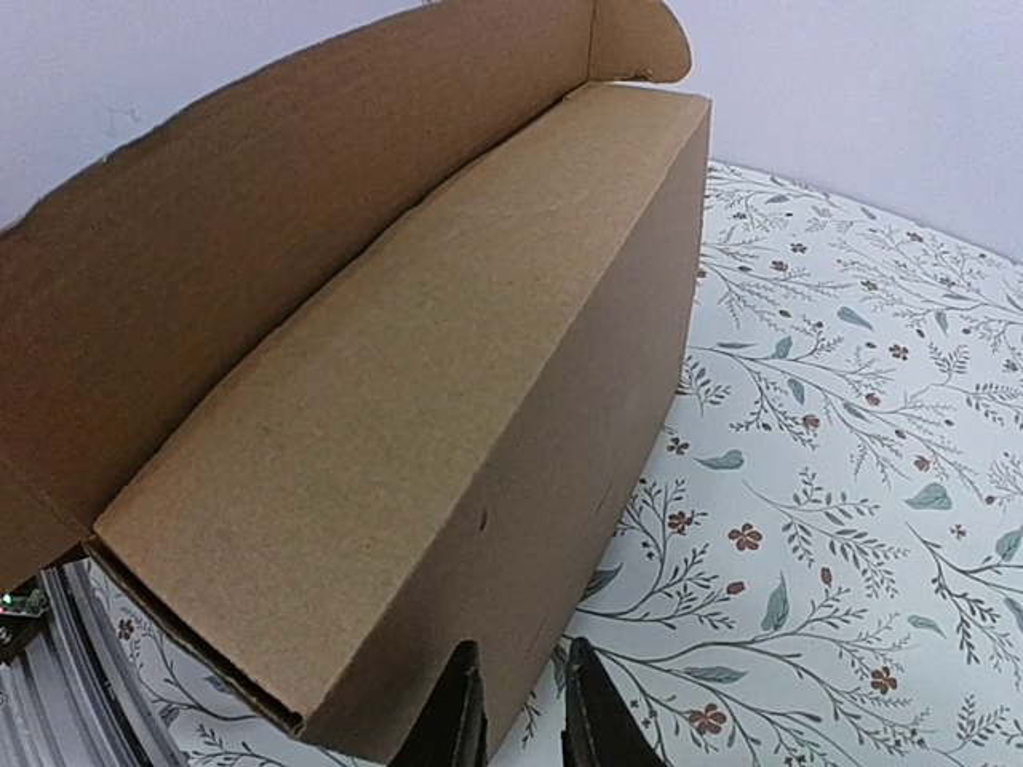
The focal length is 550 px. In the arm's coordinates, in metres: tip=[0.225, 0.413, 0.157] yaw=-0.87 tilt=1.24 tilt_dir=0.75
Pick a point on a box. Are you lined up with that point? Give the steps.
Box: at (346, 464)
Where the gripper would land if it went straight down: (572, 751)
Gap right in the picture ≈ -0.023 m
Gap up in the picture ≈ 0.023 m
Picture right, in the arm's axes = (cos(yaw), sin(yaw)) = (cos(-0.87), sin(-0.87)) = (0.645, -0.764)
Picture up, in the arm's axes = (-sin(yaw), cos(yaw)) = (0.764, 0.645)
Move = gap right × picture right + gap up × picture up = -0.023 × (0.645, -0.764) + 0.023 × (0.764, 0.645) = (0.003, 0.032) m
Goal = tip + move = (0.225, 0.413) + (0.003, 0.032) = (0.228, 0.445) m
Distance to move = √(0.003² + 0.032²) = 0.032 m
Lined up (within 0.02 m)? 0.032 ≥ 0.02, so no
